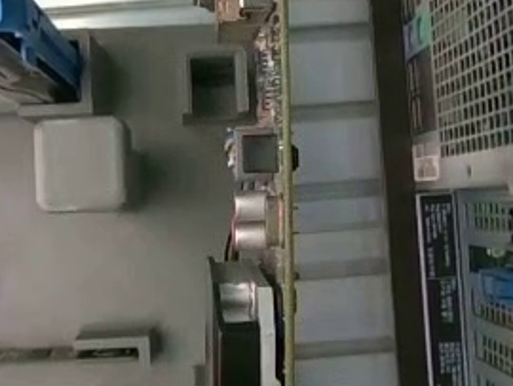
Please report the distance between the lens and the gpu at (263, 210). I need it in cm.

16 centimetres.

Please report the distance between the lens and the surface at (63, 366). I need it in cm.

36 centimetres.

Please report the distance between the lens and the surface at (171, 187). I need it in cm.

37 centimetres.

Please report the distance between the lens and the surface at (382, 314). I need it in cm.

38 centimetres.

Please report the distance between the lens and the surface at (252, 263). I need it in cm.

16 centimetres.

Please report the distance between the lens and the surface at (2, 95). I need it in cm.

30 centimetres.

